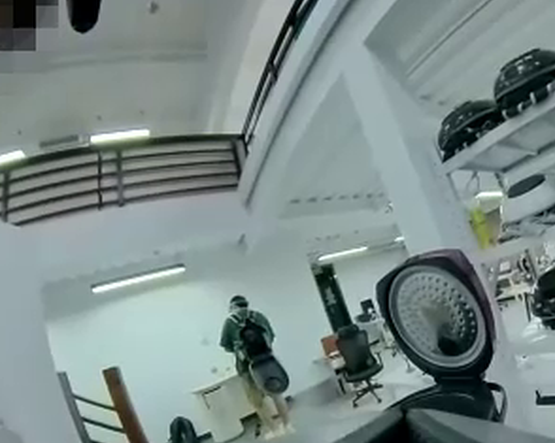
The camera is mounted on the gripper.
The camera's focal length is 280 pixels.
Q1. Judging from the image, how far is the surface at <314, 293> from the surface at <480, 117>?
A1. 427 cm

Q2. Judging from the image, how far is the surface at <520, 72> from the surface at <252, 70>?
A2. 420 cm

Q3. Judging from the image, how far is the surface at <529, 140> from the surface at <202, 242>?
A3. 383 cm

Q4. How far into the scene is the surface at <520, 72>, counting from the camera?
A4. 70 cm

Q5. What's the depth of the surface at <314, 293> in this frame?
A5. 486 cm

Q6. Please tell me the depth of the surface at <202, 242> as seen from the camera.
A6. 410 cm

Q7. What depth would a depth sensor at the camera report for the surface at <480, 117>?
A7. 94 cm

Q8. Camera-to-surface at <529, 140> range?
A8. 95 cm

